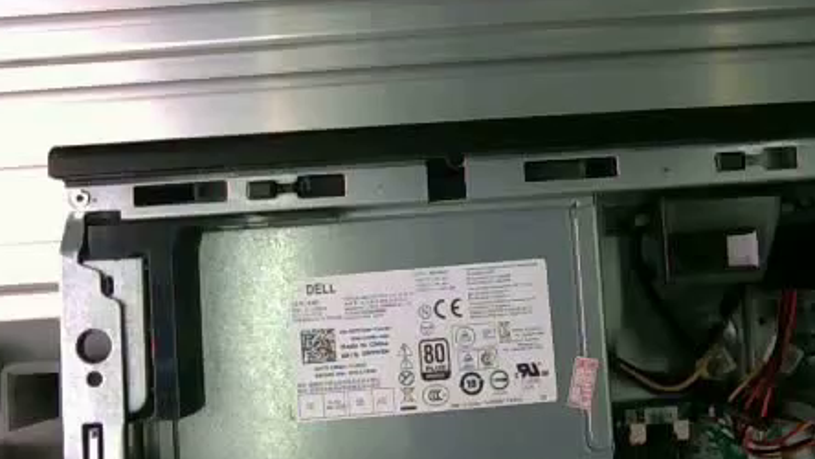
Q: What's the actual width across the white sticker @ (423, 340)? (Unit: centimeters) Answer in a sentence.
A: The estimated width of the white sticker @ (423, 340) is 4.2 centimeters.
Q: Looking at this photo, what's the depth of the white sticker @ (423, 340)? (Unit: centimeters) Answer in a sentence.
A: The camera is separated from the white sticker @ (423, 340) by 21.5 centimeters.
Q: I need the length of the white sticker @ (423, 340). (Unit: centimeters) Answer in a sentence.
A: The overall length of the white sticker @ (423, 340) works out to 7.7 centimeters.
